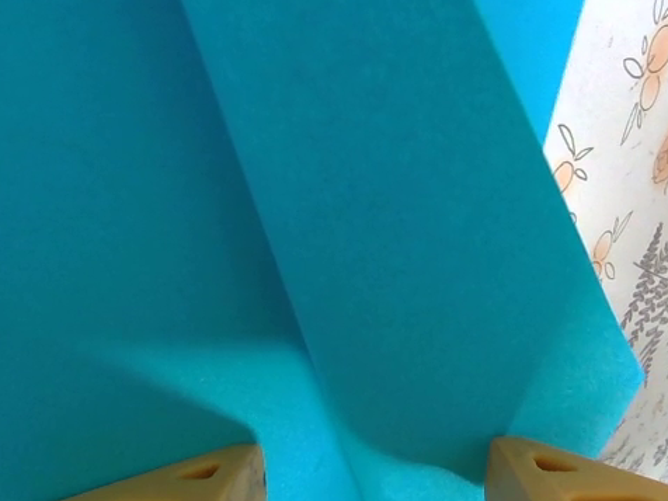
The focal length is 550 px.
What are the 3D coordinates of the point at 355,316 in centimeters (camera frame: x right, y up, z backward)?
(0.3, -1.0, -8.5)

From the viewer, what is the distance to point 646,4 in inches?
4.59

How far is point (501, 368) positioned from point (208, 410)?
0.048 m

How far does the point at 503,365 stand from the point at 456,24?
0.054m

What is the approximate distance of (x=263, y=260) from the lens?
0.079 metres

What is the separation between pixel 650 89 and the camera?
5.20 inches

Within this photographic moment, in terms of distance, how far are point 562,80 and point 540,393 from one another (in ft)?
0.196

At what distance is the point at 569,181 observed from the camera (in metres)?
0.124

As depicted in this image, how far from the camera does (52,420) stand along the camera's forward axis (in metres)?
0.069

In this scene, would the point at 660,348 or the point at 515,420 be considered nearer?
the point at 515,420

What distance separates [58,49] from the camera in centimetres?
5.7

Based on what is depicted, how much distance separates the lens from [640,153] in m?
0.143

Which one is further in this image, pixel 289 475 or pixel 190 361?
pixel 289 475

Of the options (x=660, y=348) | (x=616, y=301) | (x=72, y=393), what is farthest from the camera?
(x=660, y=348)

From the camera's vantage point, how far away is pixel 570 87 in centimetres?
11.0

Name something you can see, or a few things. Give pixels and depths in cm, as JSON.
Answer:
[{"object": "turquoise paper", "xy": [174, 388], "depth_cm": 7.7}]

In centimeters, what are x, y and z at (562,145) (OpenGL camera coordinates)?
(4.9, 2.3, -11.7)
